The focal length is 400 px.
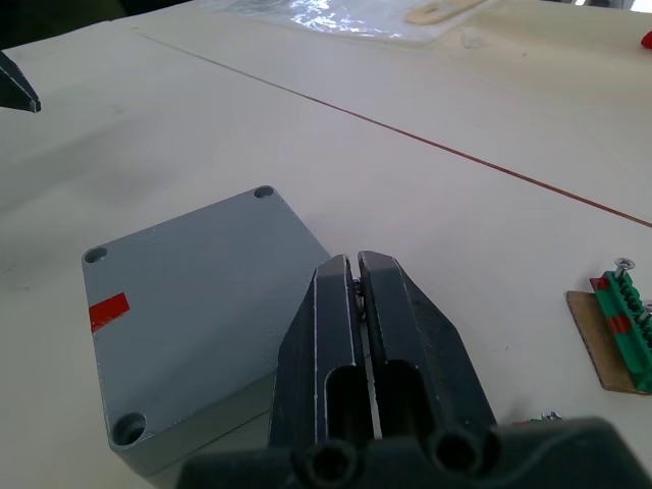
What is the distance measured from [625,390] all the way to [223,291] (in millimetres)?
144

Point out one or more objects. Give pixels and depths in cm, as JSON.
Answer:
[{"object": "lid", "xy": [193, 307], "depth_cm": 10.9}]

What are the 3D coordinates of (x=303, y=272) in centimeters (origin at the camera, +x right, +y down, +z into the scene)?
(-0.7, 0.9, 11.6)

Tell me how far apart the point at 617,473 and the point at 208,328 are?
0.086 meters

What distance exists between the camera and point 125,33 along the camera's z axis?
478 millimetres

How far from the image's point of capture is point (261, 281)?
11.5 cm

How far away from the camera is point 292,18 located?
513 millimetres

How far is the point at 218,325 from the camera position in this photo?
0.340 ft

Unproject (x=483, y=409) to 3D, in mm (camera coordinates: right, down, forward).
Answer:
(25, 26, 62)

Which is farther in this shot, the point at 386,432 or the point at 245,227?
the point at 245,227

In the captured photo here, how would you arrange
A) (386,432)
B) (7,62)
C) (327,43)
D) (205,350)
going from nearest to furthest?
(386,432) < (205,350) < (7,62) < (327,43)

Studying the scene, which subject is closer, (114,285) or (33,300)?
(114,285)

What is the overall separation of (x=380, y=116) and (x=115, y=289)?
0.807 ft

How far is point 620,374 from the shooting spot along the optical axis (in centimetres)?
14.1

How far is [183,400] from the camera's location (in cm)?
8.8

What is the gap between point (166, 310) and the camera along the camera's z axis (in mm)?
108

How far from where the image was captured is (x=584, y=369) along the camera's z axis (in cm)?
15.3
